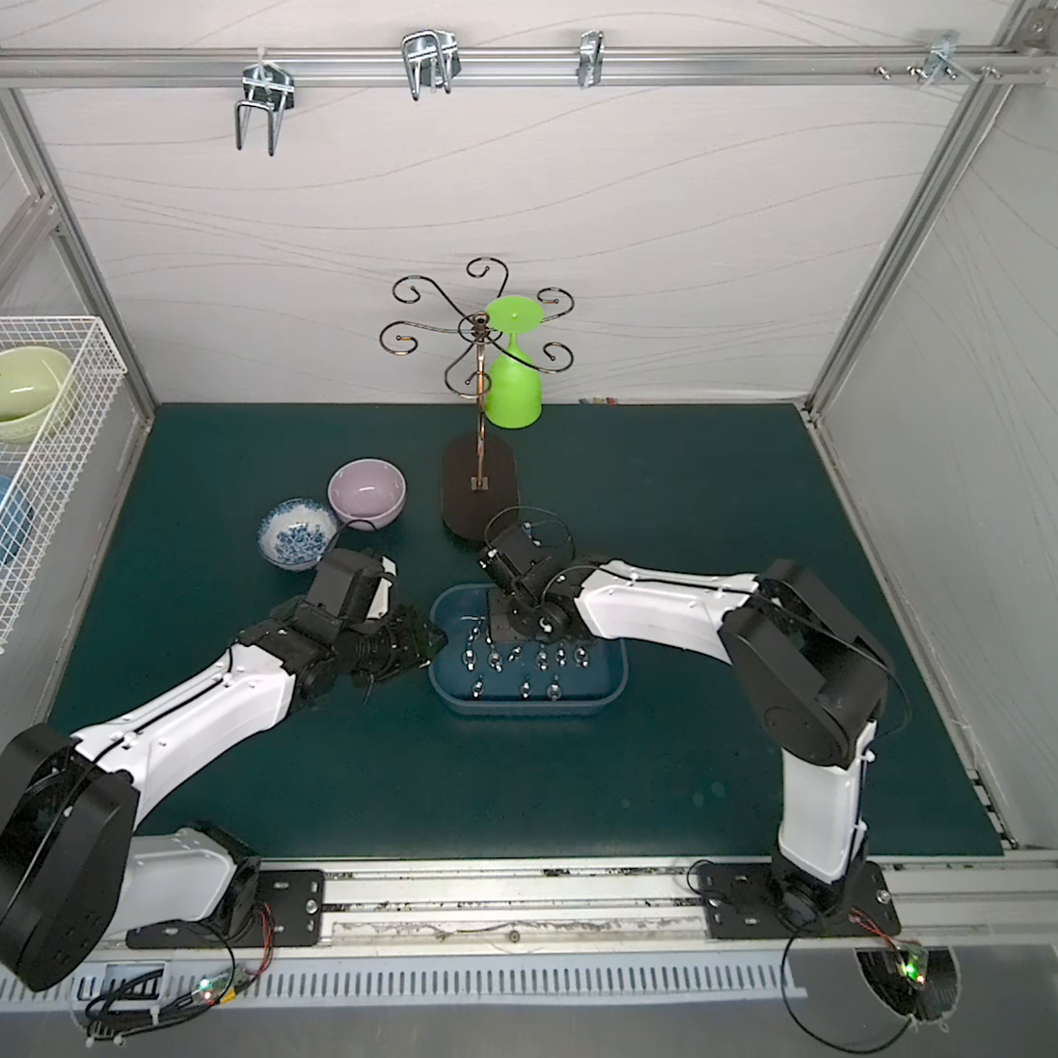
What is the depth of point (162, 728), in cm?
49.4
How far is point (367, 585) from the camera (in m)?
0.698
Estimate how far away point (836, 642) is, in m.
0.529
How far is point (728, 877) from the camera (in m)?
0.770
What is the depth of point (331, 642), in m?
0.675
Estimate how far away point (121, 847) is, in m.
0.431
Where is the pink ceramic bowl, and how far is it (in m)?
(365, 493), 1.070 m
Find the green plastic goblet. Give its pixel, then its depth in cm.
(513, 384), 94.7 cm
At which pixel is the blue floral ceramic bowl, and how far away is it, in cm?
(299, 533), 105.3 cm
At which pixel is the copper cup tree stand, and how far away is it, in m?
(482, 469), 1.078 m
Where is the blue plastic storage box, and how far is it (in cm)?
(476, 669), 91.2 cm
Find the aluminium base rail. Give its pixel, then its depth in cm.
(877, 907), 75.1 cm
